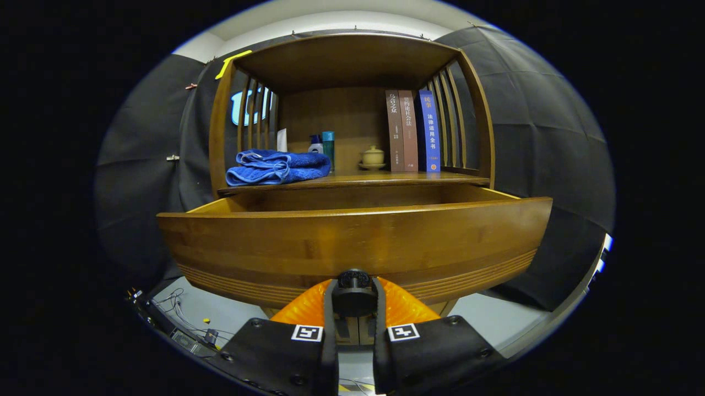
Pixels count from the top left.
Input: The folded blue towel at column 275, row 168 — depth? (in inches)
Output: The depth is 11.4 inches.
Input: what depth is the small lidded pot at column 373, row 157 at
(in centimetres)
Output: It's about 50.9 centimetres away.
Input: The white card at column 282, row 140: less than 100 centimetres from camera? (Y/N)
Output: Y
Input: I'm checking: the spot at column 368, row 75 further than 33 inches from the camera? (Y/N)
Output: N
